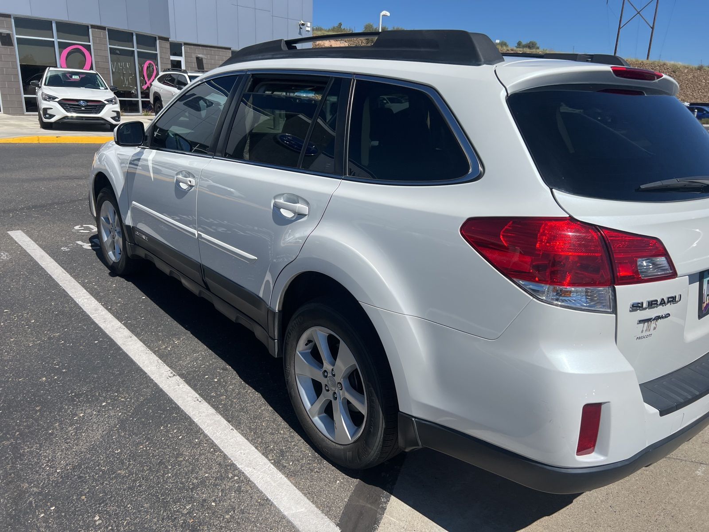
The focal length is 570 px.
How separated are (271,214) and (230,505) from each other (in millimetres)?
1334

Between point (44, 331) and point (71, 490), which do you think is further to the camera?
point (44, 331)

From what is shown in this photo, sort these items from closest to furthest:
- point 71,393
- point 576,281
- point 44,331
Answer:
1. point 576,281
2. point 71,393
3. point 44,331

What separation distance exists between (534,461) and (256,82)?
98.1 inches

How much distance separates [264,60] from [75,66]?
2038 cm

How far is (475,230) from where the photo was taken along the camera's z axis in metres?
1.96

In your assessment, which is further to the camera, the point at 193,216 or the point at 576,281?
the point at 193,216

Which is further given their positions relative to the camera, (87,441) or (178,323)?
(178,323)

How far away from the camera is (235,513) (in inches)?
95.0

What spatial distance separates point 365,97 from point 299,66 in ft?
1.95

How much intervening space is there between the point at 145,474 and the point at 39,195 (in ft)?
22.1

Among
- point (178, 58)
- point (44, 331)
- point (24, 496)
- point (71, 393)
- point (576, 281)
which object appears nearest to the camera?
point (576, 281)

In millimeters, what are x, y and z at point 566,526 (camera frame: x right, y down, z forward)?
(886, 1092, 2395)

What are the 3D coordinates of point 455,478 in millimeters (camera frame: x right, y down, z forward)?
(480, 1009, 2721)

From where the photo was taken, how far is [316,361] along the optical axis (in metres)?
2.80

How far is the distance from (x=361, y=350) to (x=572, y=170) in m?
1.07

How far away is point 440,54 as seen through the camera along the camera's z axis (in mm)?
2328

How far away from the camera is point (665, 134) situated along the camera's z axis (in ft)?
7.70

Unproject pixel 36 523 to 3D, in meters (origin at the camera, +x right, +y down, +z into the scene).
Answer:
(-1.29, 1.04, 2.32)

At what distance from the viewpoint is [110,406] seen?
10.2 feet

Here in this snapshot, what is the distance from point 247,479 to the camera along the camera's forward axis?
262 cm

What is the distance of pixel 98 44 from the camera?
68.0 feet

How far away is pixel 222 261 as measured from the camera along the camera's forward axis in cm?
331
